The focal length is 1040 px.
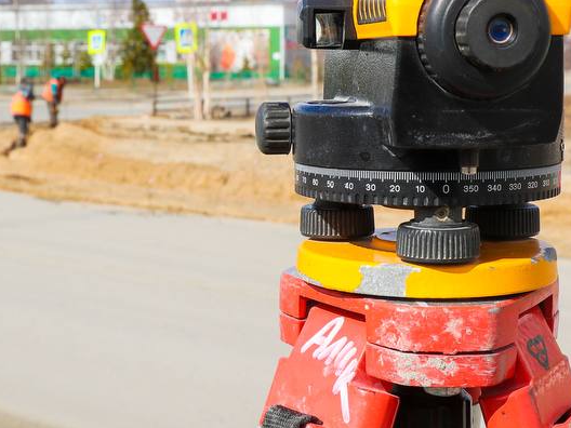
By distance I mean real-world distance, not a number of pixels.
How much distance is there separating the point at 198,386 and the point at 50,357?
1.07 metres

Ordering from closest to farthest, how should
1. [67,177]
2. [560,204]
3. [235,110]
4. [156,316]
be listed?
[156,316], [560,204], [67,177], [235,110]

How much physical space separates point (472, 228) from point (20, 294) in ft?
22.1

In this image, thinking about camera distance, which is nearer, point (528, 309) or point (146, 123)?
point (528, 309)

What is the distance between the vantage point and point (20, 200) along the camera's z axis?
498 inches

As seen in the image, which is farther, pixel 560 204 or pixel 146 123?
pixel 146 123

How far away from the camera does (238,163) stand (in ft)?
58.2

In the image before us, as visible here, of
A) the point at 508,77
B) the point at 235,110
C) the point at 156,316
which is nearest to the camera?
the point at 508,77

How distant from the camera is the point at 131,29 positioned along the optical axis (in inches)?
2406

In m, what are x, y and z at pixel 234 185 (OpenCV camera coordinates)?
(-0.72, -0.40, 14.53)

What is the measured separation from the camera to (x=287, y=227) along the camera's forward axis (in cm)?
1074

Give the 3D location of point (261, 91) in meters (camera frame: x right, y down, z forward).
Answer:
(-1.21, -6.07, 51.68)

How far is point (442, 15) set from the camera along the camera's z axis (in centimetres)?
127

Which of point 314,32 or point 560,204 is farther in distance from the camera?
point 560,204

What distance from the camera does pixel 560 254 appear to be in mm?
8965

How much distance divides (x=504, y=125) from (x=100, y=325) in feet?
19.0

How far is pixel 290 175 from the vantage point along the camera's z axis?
14398mm

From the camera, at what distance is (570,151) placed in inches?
790

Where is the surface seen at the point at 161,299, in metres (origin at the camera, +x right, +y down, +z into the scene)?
(-0.90, 0.62, 7.52)

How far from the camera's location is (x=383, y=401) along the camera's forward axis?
4.51 feet

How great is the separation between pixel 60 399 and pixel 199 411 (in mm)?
763

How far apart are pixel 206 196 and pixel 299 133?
496 inches

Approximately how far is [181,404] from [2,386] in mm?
1031
